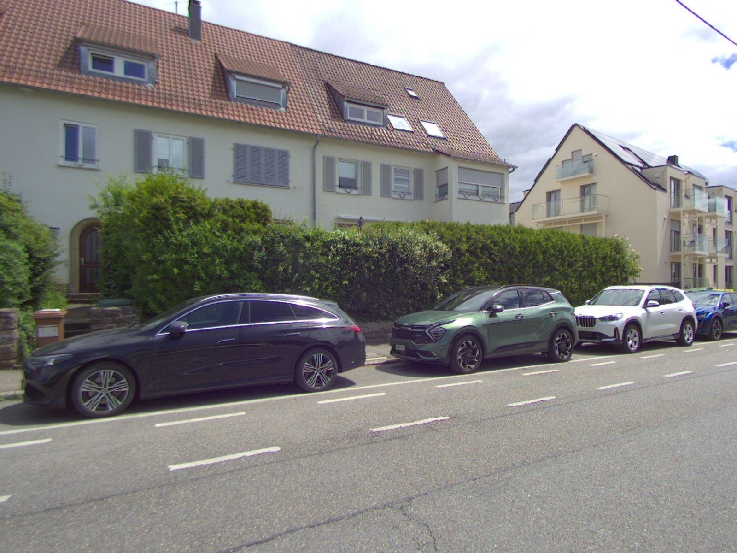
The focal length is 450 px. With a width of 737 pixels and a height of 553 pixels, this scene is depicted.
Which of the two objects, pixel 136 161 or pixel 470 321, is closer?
pixel 470 321

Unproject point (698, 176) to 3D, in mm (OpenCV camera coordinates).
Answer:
(24682, -7170, 32764)

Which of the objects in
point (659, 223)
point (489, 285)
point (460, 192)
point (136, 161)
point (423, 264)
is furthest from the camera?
point (659, 223)

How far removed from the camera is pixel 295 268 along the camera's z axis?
10.7 metres

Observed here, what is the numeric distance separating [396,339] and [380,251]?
3.39 m

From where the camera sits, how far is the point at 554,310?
9.66m

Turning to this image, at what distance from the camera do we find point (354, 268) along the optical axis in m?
11.4

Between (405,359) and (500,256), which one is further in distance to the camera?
(500,256)

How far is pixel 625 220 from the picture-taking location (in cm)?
2957

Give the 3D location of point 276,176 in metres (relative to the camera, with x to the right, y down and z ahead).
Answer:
(-3.84, -4.01, 19.22)

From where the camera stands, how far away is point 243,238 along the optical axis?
10.2 metres

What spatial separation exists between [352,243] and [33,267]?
6988mm

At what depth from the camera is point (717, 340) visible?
40.3 ft

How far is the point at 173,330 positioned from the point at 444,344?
14.6 feet

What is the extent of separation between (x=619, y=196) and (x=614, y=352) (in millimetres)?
23574

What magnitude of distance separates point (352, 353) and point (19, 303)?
8048mm

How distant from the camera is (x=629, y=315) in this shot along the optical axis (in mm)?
11017

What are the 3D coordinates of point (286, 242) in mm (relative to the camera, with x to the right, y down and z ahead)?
(-1898, -753, 10663)

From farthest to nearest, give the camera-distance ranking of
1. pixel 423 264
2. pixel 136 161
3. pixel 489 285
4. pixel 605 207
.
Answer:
1. pixel 605 207
2. pixel 136 161
3. pixel 489 285
4. pixel 423 264

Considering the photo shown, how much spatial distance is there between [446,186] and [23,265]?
1651cm

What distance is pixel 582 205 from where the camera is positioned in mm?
32547

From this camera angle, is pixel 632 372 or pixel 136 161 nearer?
pixel 632 372

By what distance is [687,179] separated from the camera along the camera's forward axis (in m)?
31.5
